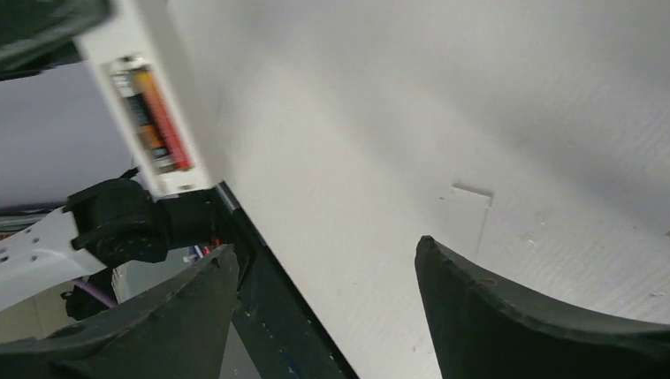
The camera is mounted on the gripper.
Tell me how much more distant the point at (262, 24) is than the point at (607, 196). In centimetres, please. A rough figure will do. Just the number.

19

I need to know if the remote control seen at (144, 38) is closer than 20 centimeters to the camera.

yes

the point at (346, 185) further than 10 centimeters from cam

yes

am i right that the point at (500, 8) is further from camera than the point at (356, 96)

no

